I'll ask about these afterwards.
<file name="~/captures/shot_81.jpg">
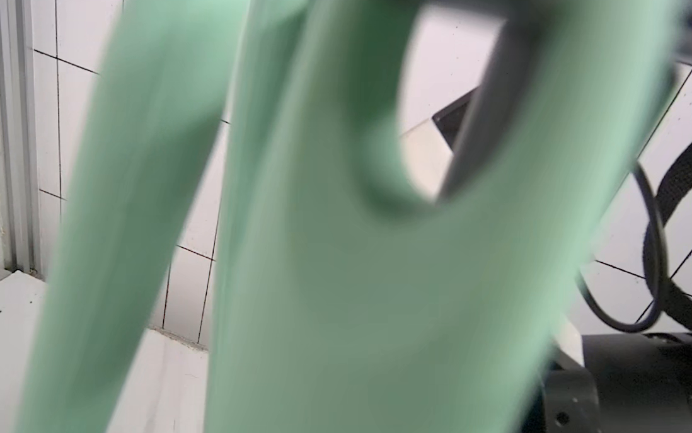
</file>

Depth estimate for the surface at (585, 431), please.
~4.5 inches.
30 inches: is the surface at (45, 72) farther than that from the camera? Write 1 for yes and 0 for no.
0
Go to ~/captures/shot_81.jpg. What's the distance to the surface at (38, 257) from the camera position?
~22.0 inches.
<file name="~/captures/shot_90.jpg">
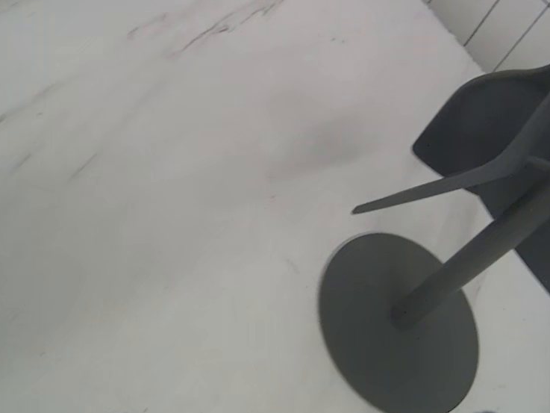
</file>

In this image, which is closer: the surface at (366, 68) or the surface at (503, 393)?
The surface at (503, 393).
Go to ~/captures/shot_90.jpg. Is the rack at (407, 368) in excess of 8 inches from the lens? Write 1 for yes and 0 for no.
1
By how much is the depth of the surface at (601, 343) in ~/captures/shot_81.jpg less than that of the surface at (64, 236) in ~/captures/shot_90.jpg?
7.8 inches.
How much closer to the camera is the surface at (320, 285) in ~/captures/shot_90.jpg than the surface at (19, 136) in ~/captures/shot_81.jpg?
3.6 inches.
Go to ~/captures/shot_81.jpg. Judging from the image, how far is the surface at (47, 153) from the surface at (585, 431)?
~23.0 inches.
